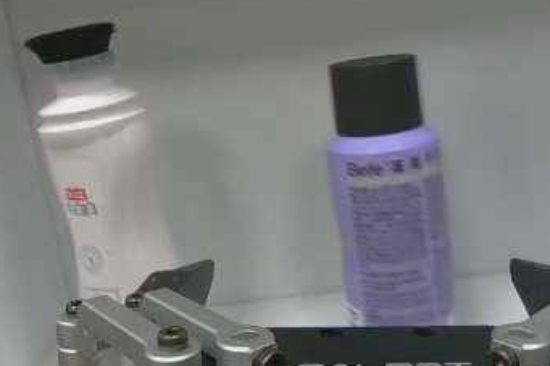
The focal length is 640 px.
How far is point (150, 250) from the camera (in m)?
0.241
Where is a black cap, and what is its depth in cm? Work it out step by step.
Location: (375, 97)
Edges: (334, 100), (417, 91)
Span in pixels = sqrt((417 - 334)^2 + (100 - 91)^2) = 83 px
Actual span ≈ 3.1 cm
Depth = focal length * actual span / span in pixels = 640 * 3.1 / 83 = 23.9 cm
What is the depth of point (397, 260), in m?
0.236
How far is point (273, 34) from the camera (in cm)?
30.2
